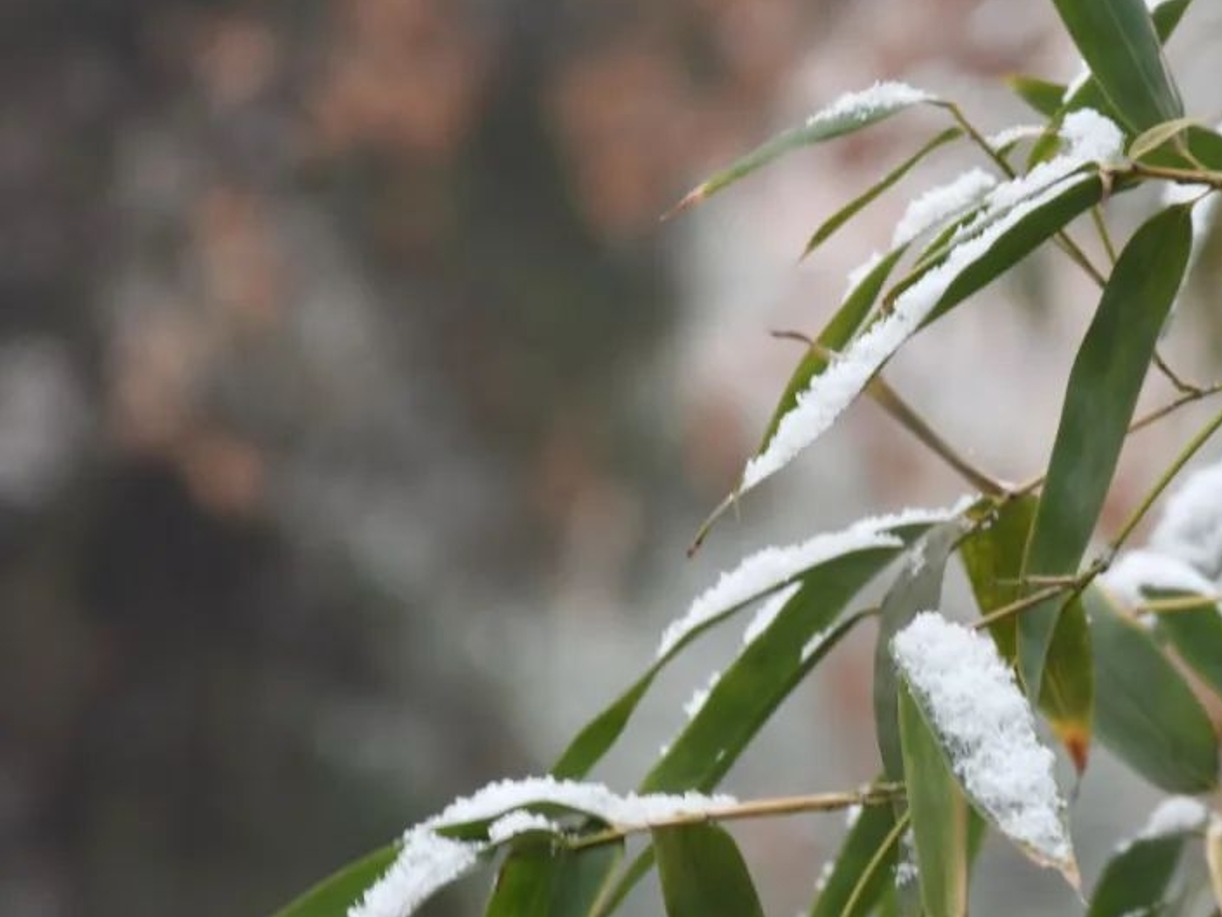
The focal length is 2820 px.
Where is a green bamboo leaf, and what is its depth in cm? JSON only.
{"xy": [1099, 411], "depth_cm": 54.9}
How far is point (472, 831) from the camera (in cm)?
57.3
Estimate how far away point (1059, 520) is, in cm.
54.6
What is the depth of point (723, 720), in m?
0.625
